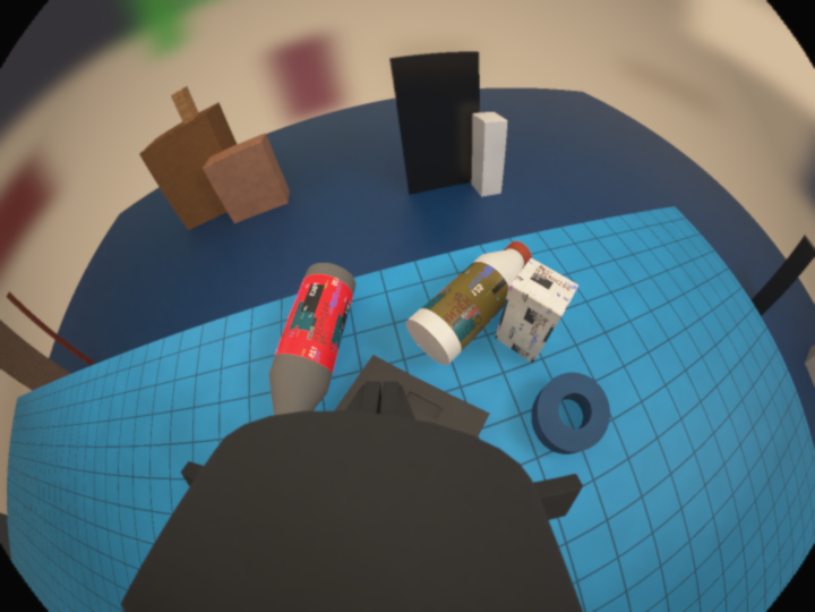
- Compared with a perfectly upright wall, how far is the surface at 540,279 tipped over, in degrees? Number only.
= 90
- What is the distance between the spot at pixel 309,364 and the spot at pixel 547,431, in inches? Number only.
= 8
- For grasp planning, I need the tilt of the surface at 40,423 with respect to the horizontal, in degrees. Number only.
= 0
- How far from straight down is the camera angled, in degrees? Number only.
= 35
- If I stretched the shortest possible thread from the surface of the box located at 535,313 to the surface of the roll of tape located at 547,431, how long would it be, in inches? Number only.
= 1
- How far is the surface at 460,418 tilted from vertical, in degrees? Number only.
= 90
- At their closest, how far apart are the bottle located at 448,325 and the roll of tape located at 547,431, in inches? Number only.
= 3
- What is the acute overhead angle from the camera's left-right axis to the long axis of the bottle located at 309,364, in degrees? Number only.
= 83
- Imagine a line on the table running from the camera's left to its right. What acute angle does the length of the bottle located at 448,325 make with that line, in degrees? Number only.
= 44
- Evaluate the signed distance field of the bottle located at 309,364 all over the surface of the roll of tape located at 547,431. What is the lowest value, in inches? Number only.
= 7
